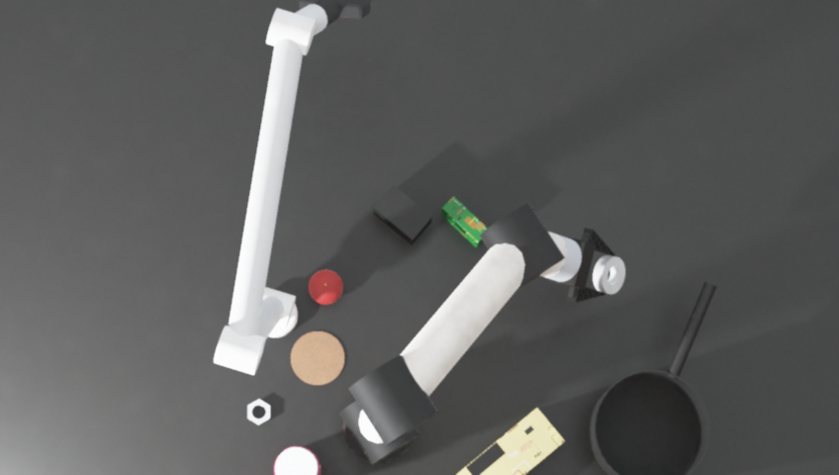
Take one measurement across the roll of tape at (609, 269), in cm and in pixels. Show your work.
Actual span: about 6.4 cm
Opposite edges: (604, 292), (613, 256)
Span in the image = sqrt((613 - 604)^2 + (292 - 256)^2) = 37 px
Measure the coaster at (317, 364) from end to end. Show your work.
Actual span: about 9.2 cm
Opposite edges: (317, 332), (317, 384)
Span in the image = 384 - 332 = 52 px
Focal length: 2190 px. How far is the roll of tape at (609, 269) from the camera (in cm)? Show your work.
Depth = focal length * actual span / span in the image = 2190 * 6.4 / 37 = 378.8 cm
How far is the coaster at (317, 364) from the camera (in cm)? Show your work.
Depth = focal length * actual span / span in the image = 2190 * 9.2 / 52 = 387.5 cm
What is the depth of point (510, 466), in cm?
376.0
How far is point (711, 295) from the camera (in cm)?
373.8
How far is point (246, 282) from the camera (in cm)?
332.3
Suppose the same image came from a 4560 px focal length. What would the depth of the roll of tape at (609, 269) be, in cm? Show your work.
Depth = focal length * actual span / span in the image = 4560 * 6.4 / 37 = 788.8 cm
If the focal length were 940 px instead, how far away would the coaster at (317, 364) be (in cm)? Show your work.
Depth = focal length * actual span / span in the image = 940 * 9.2 / 52 = 166.3 cm
